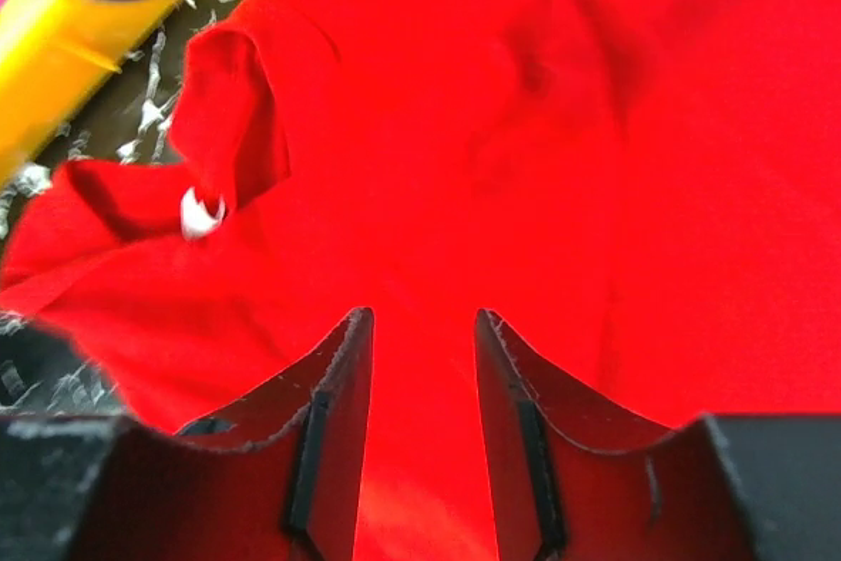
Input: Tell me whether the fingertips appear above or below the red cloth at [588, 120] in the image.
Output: below
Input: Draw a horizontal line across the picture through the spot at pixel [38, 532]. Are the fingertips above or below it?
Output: above
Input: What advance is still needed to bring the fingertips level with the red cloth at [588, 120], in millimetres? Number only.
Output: 95
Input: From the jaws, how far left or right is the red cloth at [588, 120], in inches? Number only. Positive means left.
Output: -2.5
